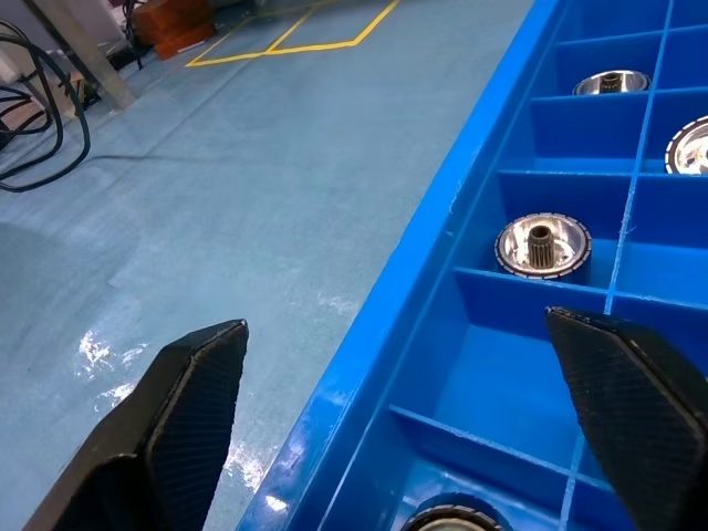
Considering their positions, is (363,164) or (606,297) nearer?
(606,297)

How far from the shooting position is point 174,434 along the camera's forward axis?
0.067 metres

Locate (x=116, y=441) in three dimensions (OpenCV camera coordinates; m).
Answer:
(-0.034, 0.025, 0.062)

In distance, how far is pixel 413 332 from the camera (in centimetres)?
13.4

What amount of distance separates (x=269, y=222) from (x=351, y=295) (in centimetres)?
9.8

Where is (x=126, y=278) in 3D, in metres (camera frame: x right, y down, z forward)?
(-0.156, 0.006, 0.297)

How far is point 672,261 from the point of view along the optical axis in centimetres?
16.5

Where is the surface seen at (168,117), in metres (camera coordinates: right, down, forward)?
(-0.215, -0.176, 0.501)

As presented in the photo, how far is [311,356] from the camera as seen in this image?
0.683 ft

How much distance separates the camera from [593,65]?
0.229m

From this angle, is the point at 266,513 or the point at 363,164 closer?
the point at 266,513

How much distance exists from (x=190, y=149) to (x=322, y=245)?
0.230 m

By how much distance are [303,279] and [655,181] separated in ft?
0.554

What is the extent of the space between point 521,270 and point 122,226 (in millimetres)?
315

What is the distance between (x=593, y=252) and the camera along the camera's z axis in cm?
18.1

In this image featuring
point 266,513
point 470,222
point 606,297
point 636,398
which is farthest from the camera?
point 470,222

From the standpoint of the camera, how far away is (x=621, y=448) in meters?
0.074

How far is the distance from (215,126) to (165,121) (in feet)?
0.323

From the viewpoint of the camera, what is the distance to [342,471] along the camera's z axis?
11.1 centimetres

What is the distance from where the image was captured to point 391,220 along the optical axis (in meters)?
0.257

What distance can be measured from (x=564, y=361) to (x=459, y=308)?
68 mm

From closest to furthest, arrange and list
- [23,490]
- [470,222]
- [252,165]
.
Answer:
[470,222] → [23,490] → [252,165]
